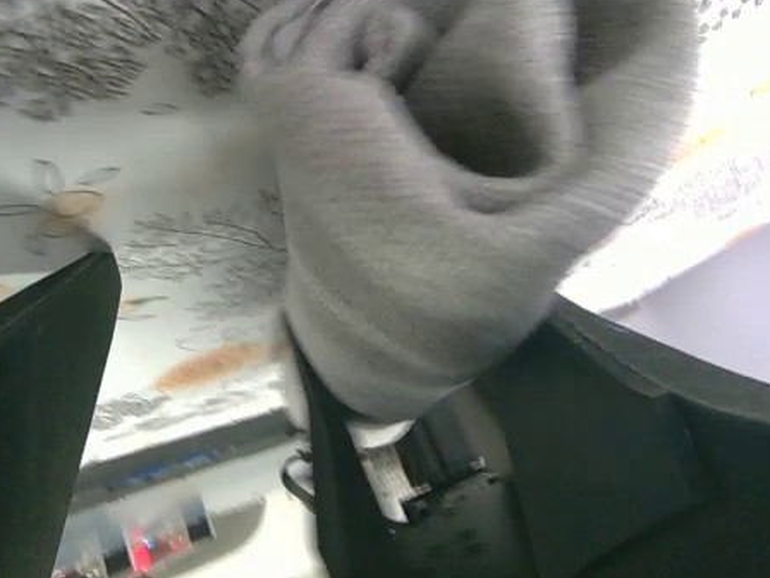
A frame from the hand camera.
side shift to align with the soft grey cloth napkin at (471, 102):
right 27 mm
